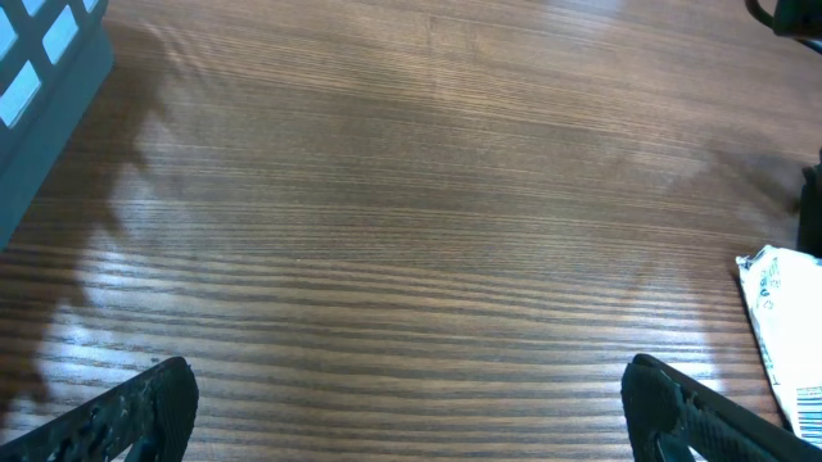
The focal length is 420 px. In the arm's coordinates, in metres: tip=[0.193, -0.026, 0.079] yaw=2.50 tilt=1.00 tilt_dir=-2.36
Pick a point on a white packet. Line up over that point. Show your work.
White packet: at (780, 275)
Where the gripper would land: (360, 421)
Offset right in the picture ~ 0.238 m
Offset up in the picture ~ 0.082 m
Picture right, in the arm's axes = (cos(yaw), sin(yaw)) = (cos(2.50), sin(2.50)) = (-0.801, 0.598)
Picture up, in the arm's axes = (-sin(yaw), cos(yaw)) = (-0.598, -0.801)
Move = offset right * picture right + offset up * picture up = 0.238 * (-0.801, 0.598) + 0.082 * (-0.598, -0.801) = (-0.240, 0.077) m
Target = tip + move = (0.193, -0.026) + (-0.240, 0.077) = (-0.047, 0.051) m
Length of the move = sqrt((-0.240)**2 + 0.077**2) = 0.252 m
Lined up before moving (within 0.02 m)? 0.252 >= 0.02, so no
